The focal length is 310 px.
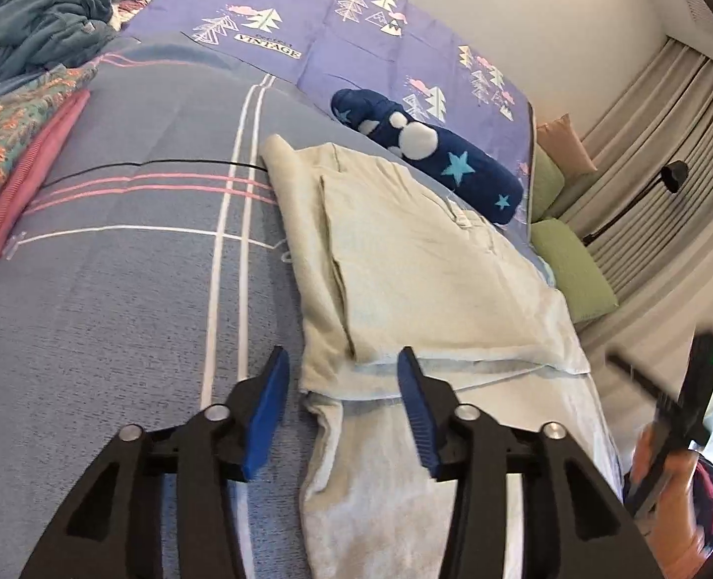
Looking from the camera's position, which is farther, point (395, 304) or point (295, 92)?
point (295, 92)

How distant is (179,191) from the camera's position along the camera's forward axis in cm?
14.9

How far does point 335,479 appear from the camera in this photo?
0.094 meters

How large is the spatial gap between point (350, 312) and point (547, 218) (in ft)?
5.552

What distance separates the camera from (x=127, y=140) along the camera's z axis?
0.176 meters

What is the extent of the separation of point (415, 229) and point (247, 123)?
0.571 ft

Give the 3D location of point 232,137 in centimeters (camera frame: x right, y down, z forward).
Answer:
(-9.7, -12.0, 20.5)

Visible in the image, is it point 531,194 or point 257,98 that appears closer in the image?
point 257,98

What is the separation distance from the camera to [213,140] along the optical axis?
0.196 m

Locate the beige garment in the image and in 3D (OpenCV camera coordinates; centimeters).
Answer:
(422, 264), at (4.7, -1.8, 21.4)

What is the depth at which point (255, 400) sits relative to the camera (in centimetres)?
8.1

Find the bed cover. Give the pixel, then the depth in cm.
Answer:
[139,264], 11.3 cm

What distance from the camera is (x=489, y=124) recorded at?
3.170 ft

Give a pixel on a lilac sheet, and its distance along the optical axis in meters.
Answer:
(372, 31), 0.708 meters

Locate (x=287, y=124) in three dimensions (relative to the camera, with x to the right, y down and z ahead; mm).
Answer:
(-66, -160, 260)

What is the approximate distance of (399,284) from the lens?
17.6 centimetres

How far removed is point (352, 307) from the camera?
5.36 inches

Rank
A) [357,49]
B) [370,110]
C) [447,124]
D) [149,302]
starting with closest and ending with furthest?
[149,302] → [370,110] → [357,49] → [447,124]

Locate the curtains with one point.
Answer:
(660, 120)

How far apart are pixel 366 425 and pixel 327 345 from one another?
0.120 ft

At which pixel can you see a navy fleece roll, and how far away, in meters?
[427,155], 0.438 meters

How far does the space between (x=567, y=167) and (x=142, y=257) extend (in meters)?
1.751
